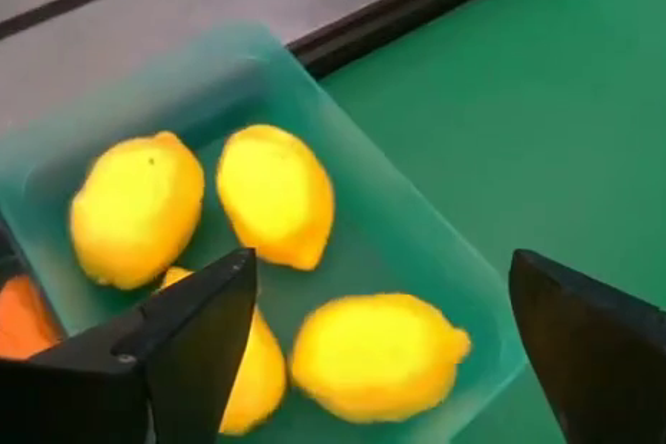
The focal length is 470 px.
the yellow lemon seen at (382,349) est. width (metres):
0.060
distance the yellow lemon seen at (382,349) to the teal basket seen at (228,84) (metres):
0.143
sensor-to-yellow lemon seen at (382,349) distance (metres):
0.170
